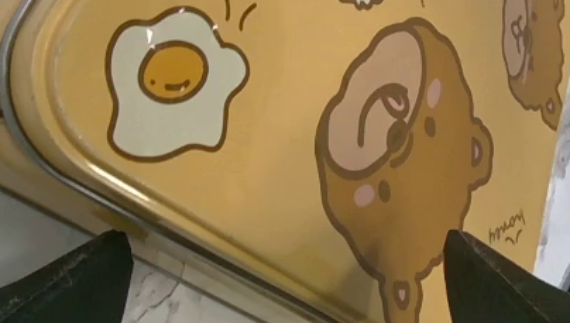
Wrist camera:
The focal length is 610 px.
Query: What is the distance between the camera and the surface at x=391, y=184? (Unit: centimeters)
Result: 16.6 centimetres
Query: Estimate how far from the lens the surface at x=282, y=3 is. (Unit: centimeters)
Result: 13.9 centimetres
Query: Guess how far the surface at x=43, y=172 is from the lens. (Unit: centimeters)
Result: 11.1 centimetres
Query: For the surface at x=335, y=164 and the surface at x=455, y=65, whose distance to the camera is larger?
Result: the surface at x=455, y=65
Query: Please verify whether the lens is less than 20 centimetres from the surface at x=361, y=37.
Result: yes
